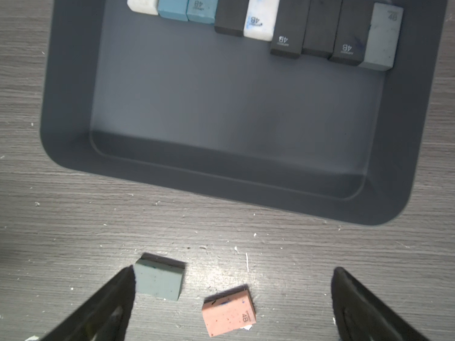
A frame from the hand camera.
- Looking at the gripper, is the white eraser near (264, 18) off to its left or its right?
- right
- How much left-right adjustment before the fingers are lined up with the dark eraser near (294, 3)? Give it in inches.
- 2 in right
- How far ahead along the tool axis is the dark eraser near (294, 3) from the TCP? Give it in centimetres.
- 14 cm
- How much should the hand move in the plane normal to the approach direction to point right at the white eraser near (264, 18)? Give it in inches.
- 1 in right, 4 in up
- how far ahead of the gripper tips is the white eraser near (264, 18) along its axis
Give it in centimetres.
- 14 cm
